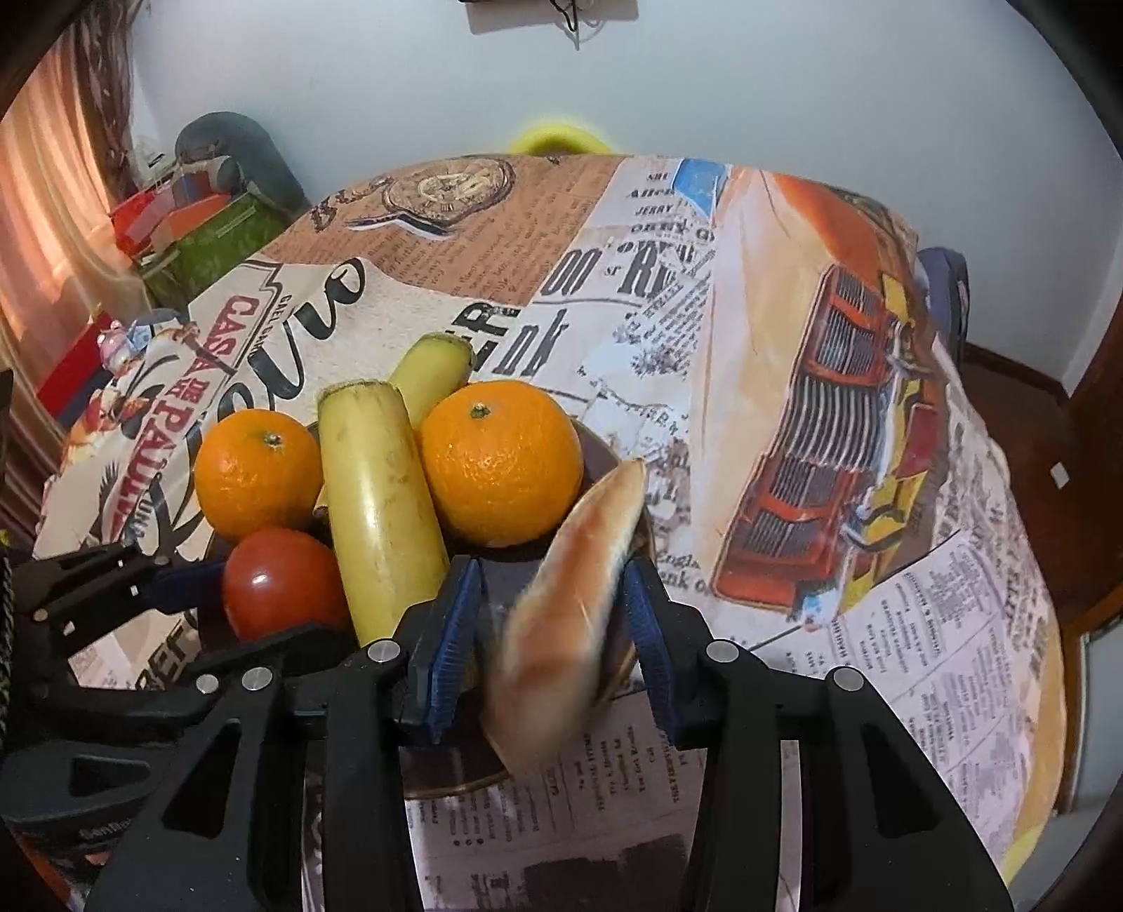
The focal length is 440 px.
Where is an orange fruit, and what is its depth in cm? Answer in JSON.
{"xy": [500, 447], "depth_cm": 14.5}
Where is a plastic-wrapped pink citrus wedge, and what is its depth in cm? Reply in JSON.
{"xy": [540, 688], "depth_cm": 10.0}
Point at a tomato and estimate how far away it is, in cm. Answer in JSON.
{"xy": [282, 581], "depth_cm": 11.7}
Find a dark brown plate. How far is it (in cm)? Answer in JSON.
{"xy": [465, 765], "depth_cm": 10.2}
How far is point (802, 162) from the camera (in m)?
0.748
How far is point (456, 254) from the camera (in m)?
0.310
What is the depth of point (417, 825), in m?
0.103
